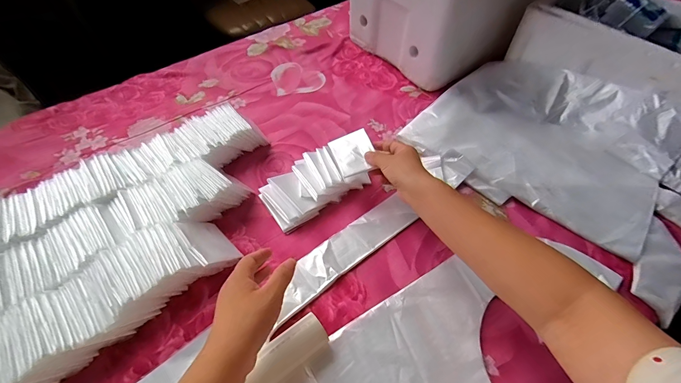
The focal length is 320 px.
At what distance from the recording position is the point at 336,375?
36.7cm

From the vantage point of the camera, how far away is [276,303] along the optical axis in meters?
0.287

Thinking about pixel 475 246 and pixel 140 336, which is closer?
pixel 475 246

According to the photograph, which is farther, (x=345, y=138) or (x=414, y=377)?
(x=345, y=138)

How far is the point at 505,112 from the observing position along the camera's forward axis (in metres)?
0.615

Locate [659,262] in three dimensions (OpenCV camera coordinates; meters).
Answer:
(0.448, 0.099, 0.450)

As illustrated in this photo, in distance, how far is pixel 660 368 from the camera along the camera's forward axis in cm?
21.3

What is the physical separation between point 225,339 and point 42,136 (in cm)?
60.2

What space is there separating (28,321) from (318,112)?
515mm

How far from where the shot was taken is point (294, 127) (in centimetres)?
61.3

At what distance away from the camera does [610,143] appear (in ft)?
1.824

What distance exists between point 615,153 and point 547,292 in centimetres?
42.0

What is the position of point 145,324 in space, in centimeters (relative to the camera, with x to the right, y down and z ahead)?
(-24.3, 16.6, 40.0)

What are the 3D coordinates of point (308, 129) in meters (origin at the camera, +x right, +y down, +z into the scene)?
(-0.061, -0.119, 0.611)

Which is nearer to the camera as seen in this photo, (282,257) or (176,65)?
(282,257)

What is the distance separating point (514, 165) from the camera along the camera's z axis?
53.6cm

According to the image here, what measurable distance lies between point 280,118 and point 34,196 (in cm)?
38.9

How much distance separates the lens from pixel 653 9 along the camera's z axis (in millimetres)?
593

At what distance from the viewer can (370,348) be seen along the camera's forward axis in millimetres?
385

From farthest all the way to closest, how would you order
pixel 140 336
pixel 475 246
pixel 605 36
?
pixel 605 36
pixel 140 336
pixel 475 246

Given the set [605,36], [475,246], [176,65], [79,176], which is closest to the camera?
[475,246]

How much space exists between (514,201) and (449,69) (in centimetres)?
30.5

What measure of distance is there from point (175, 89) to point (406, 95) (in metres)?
0.485
